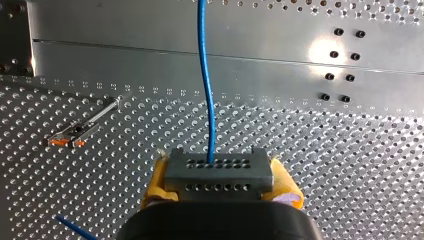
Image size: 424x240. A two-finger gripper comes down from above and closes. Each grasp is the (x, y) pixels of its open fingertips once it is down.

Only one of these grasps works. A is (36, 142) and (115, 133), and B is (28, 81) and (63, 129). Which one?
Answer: A

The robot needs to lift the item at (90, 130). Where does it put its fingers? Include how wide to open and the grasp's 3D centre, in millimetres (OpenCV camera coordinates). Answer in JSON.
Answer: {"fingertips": [[42, 128], [106, 139]], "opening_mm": 66, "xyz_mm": [-145, 6, 315]}

